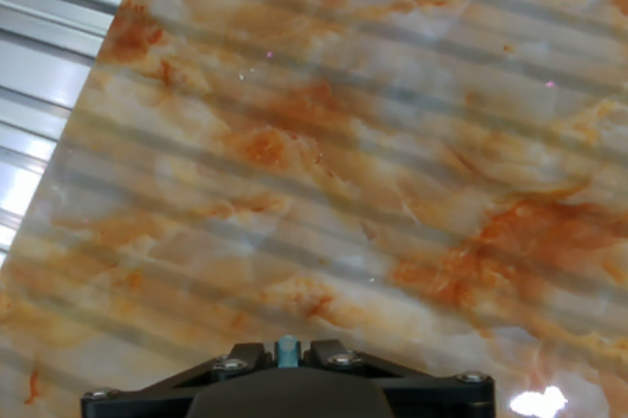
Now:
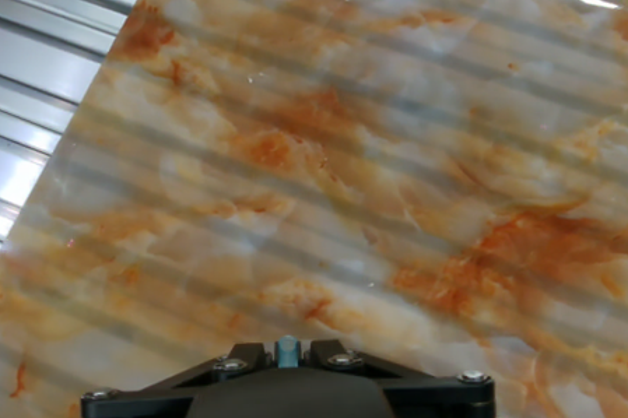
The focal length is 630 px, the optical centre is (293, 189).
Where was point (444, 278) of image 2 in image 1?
[444, 271]
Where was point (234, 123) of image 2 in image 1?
[227, 122]
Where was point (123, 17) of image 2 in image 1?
[110, 18]
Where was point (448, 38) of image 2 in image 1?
[440, 22]
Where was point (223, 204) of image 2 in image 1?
[220, 205]
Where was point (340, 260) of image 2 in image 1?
[339, 256]
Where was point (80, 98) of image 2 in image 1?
[73, 104]
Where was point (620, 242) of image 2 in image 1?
[621, 226]
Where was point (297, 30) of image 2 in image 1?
[286, 21]
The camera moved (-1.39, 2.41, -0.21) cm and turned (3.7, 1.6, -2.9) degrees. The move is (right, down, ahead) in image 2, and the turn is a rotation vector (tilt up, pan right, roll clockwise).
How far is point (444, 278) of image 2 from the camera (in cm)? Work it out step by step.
In image 1: (444, 271)
Lens distortion: small
Corrected for the turn = (444, 271) rotated by (-3.7, -1.6, 2.9) degrees = (422, 319)
Disparity in y = 319 - 278 = 41 px
Pixels from centre = 319 - 189 = 130 px
Depth = (focal length × move down - pixels from centre × move ahead) / disparity = (630 × 2.41 - 130 × (-0.21)) / 41 = (1518.3 - (-27.3)) / 41 = 1545.6 / 41 = 37.7 cm
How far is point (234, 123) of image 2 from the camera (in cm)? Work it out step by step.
In image 1: (227, 122)
Lens distortion: small
Corrected for the turn = (227, 122) rotated by (-3.7, -1.6, 2.9) degrees = (212, 159)
Disparity in y = 159 - 123 = 36 px
Pixels from centre = 159 - 189 = -30 px
Depth = (focal length × move down - pixels from centre × move ahead) / disparity = (630 × 2.41 - (-30) × (-0.21)) / 36 = (1518.3 - 6.3) / 36 = 1512 / 36 = 42.0 cm
